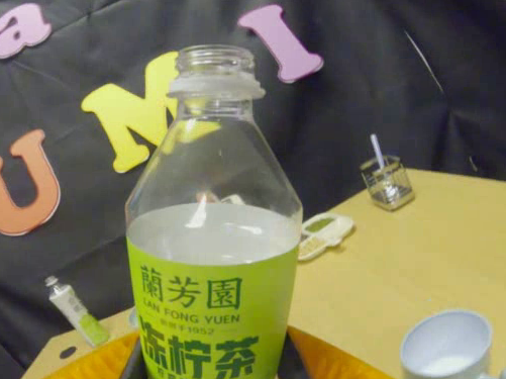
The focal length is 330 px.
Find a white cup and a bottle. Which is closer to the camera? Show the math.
White cup: pixel (449, 339), depth ≈ 18.3 cm
Bottle: pixel (211, 245), depth ≈ 8.9 cm
Depths: 8.9 < 18.3
Answer: bottle
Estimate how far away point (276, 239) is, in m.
0.094
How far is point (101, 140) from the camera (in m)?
0.821
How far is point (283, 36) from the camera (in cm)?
80.0
